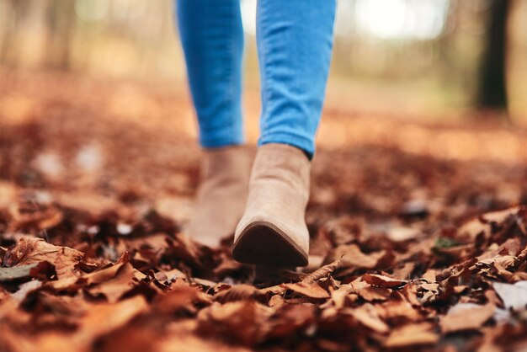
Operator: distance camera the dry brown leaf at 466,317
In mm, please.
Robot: 830 millimeters
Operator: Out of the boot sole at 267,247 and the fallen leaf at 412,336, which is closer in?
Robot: the fallen leaf
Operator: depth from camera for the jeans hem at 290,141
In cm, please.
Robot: 105.9 centimeters
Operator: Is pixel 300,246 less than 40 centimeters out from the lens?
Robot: nope
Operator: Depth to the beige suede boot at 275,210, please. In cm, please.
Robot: 100.3 centimeters
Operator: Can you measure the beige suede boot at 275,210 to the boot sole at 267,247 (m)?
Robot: 0.050 meters
